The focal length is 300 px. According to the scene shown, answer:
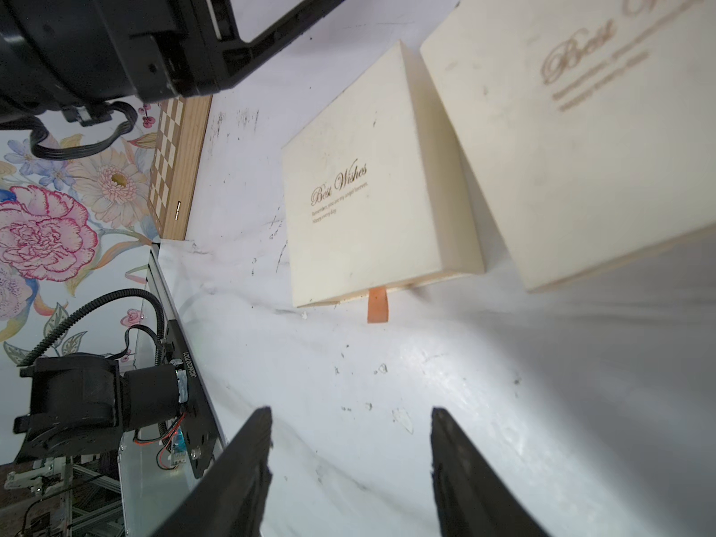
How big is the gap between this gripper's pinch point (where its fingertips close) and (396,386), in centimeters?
6.8

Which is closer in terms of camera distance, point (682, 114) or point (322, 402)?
point (682, 114)

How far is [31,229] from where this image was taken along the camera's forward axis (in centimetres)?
45.7

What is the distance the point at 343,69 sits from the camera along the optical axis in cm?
19.6

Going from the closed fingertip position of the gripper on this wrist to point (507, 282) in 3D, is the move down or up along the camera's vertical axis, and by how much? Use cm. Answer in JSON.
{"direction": "up", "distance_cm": 4.3}

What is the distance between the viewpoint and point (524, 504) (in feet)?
0.39

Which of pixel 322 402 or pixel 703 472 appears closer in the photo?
pixel 703 472

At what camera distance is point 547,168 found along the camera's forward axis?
0.08m

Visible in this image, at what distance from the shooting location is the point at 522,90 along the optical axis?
0.09 meters

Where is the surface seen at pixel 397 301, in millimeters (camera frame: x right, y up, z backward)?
(21, -16, -160)

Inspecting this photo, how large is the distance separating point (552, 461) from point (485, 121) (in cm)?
11.3

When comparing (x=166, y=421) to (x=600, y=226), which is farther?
(x=166, y=421)

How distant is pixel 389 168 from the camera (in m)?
0.12

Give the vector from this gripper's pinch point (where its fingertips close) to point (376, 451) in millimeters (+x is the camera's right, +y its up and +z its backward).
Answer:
(12, -46, -72)

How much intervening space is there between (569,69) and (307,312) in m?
0.18

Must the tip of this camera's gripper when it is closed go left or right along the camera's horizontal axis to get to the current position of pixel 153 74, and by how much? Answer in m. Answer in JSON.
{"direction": "left", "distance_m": 0.081}

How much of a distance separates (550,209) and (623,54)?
0.04 meters

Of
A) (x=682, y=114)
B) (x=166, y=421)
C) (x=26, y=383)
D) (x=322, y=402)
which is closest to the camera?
(x=682, y=114)

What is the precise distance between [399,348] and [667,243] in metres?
0.11

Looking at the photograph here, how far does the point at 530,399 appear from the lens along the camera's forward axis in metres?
0.12

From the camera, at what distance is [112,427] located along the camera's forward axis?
0.29 m

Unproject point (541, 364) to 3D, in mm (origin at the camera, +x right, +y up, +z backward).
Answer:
(68, -33, -115)

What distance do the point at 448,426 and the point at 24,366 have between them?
417mm

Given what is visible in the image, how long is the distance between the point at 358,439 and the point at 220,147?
319 millimetres

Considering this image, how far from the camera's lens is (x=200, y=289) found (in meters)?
0.37

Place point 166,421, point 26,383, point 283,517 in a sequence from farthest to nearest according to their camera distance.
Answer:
point 166,421, point 26,383, point 283,517

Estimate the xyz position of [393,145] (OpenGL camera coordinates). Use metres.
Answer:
(0.014, 0.046, -0.119)
